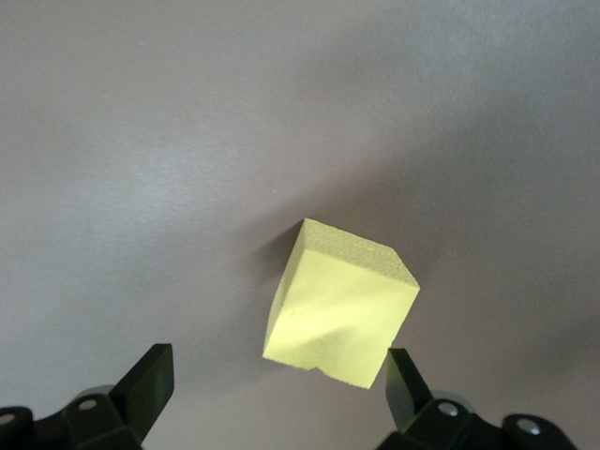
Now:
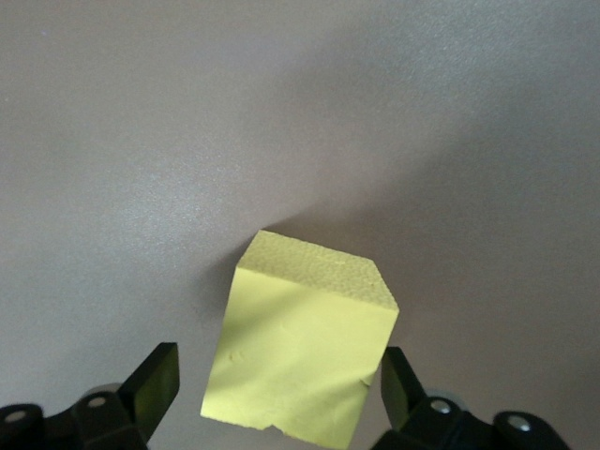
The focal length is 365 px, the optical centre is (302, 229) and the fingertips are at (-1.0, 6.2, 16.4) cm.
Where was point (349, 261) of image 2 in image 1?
[376, 248]
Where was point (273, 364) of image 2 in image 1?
[322, 321]
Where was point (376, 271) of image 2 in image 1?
[398, 257]
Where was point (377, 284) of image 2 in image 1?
[401, 267]
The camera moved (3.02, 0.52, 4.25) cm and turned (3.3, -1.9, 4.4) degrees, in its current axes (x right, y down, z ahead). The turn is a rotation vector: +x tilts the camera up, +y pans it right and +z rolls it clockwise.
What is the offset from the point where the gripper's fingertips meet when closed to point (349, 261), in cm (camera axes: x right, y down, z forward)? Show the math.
Same point in image 1: (376, 248)
Lens distortion: small
Corrected for the turn = (376, 248) rotated by (-3.3, 1.9, -4.4) degrees = (391, 263)
Shift in x = 391 - 349 = 42 px
Pixels from centre = 391 - 302 = 89 px
Depth = (focal length * move right - pixels from centre * move ahead) / shift = (365 * 3.02 - 89 * 4.25) / 42 = (1102.3 - 378.25) / 42 = 724.05 / 42 = 17.2 cm
Right of the camera = (x - centre x) * depth / focal length = (349 - 302) * 17.2 / 365 = 2.2 cm
Down from the camera = (y - centre y) * depth / focal length = (261 - 229) * 17.2 / 365 = 1.5 cm
Offset = (right, down, depth) - fingertips = (2.2, 1.5, 17.2) - (-1.0, 6.2, 16.4) = (3.2, -4.7, 0.8) cm
Between the fingers? no
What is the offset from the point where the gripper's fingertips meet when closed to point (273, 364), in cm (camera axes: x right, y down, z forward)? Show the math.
Same point in image 1: (322, 321)
Lens distortion: small
Corrected for the turn = (322, 321) rotated by (-3.3, 1.9, -4.4) degrees = (343, 342)
Shift in x = 343 - 273 = 70 px
Pixels from centre = 343 - 302 = 41 px
Depth = (focal length * move right - pixels from centre * move ahead) / shift = (365 * 3.02 - 41 * 4.25) / 70 = (1102.3 - 174.25) / 70 = 928.05 / 70 = 13.3 cm
Right of the camera = (x - centre x) * depth / focal length = (273 - 302) * 13.3 / 365 = -1.1 cm
Down from the camera = (y - centre y) * depth / focal length = (364 - 229) * 13.3 / 365 = 4.9 cm
Offset = (right, down, depth) - fingertips = (-1.1, 4.9, 13.3) - (-1.0, 6.2, 16.4) = (-0.1, -1.3, -3.1) cm
Between the fingers? maybe
